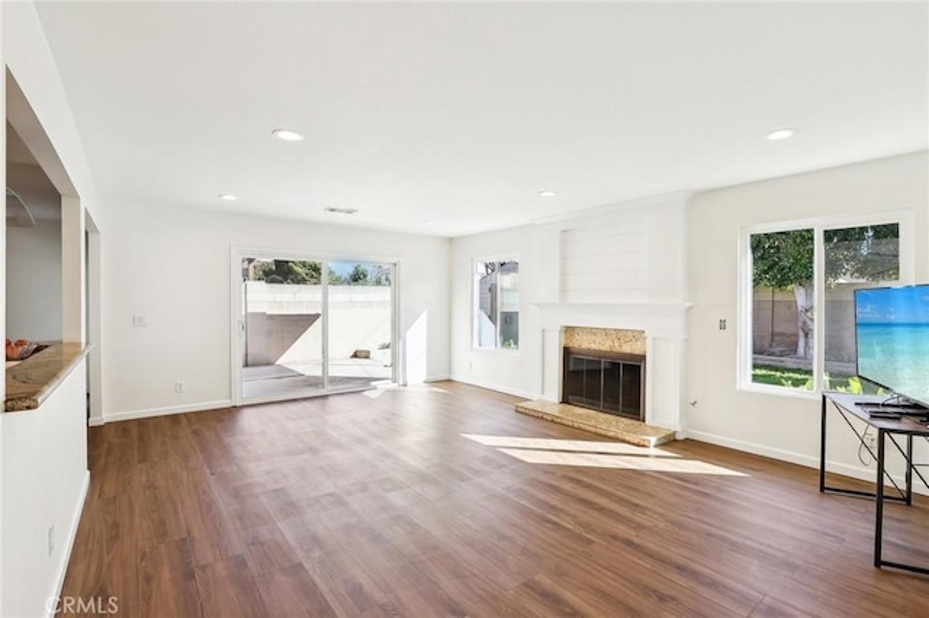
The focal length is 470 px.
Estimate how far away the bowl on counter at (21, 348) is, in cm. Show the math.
Edges: (5, 346), (38, 346)
Actual size ≈ 18.3 cm
Size in pixels = 38 - 5 = 33 px
Distance from the camera = focal length × actual size / size in pixels = 470 × 18.3 / 33 = 260.6 cm
